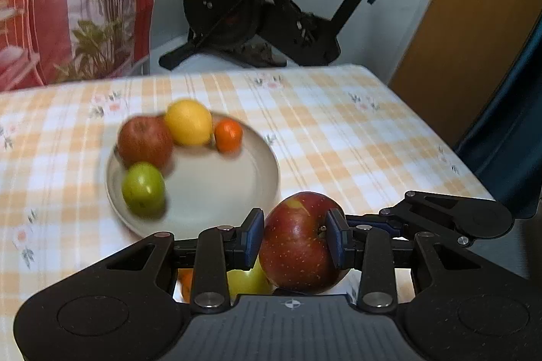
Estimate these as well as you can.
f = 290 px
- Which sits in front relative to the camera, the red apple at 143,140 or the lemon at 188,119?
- Between the red apple at 143,140 and the lemon at 188,119, the one that comes first in depth is the red apple.
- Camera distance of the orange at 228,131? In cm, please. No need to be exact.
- From the lens, the orange at 228,131 is about 33 centimetres away.
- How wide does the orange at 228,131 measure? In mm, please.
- The width across the orange at 228,131 works out to 33 millimetres.
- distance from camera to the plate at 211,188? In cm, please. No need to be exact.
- From the viewpoint of this photo, the plate at 211,188 is 31 centimetres away.
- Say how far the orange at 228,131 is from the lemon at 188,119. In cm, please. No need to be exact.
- The straight-line distance between the orange at 228,131 and the lemon at 188,119 is 5 centimetres.
